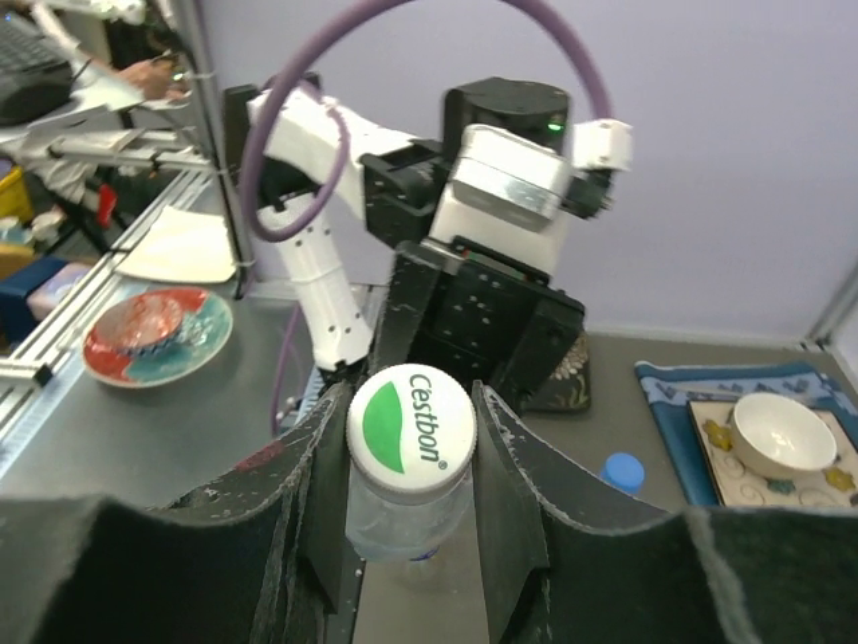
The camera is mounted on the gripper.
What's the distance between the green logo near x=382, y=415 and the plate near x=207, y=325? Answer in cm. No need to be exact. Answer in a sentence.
My estimate is 78cm.
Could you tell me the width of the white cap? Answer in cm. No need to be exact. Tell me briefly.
About 3cm.
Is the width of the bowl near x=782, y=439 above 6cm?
yes
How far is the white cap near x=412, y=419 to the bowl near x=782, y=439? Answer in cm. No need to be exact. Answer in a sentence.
They're about 74cm apart.
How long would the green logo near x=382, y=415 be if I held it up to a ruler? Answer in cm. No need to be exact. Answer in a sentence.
That's around 2cm.
